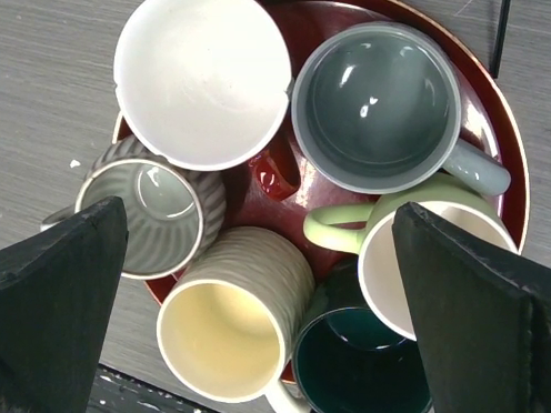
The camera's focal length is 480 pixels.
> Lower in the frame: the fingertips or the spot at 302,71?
the fingertips
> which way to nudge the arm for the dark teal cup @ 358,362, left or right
right
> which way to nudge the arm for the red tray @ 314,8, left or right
right
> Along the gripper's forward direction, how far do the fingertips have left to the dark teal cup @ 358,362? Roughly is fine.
3 centimeters
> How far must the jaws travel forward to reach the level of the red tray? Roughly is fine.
21 centimeters
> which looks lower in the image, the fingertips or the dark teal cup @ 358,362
the dark teal cup @ 358,362
